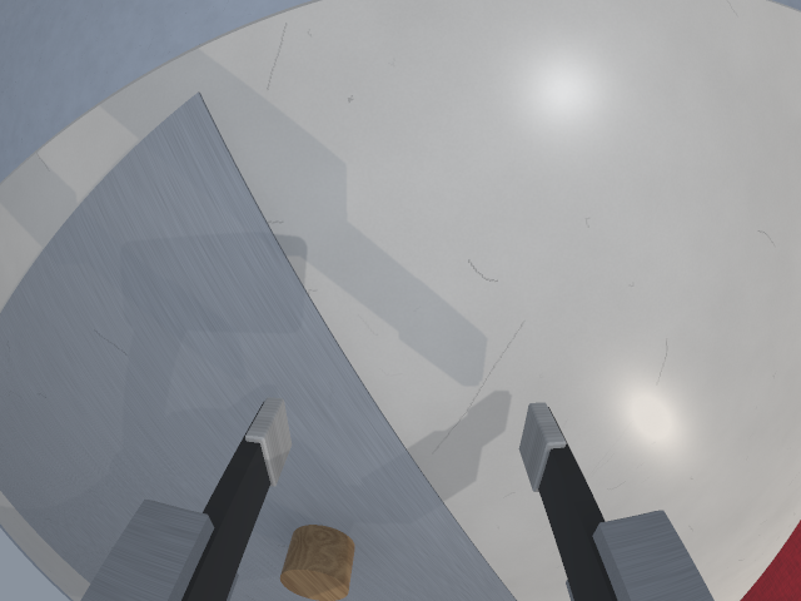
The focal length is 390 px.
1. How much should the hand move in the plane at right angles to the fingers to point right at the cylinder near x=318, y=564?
Left by 32 millimeters, then down by 67 millimeters.
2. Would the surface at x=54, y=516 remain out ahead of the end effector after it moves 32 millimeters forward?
No.
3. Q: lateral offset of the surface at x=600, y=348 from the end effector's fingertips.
Right by 60 millimeters.
